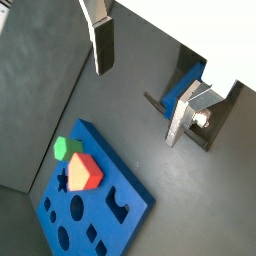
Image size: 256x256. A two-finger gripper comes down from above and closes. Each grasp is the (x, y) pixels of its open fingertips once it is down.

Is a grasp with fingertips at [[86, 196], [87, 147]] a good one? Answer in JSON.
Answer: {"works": true}

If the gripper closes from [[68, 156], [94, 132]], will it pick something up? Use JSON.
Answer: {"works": false, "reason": "misses"}

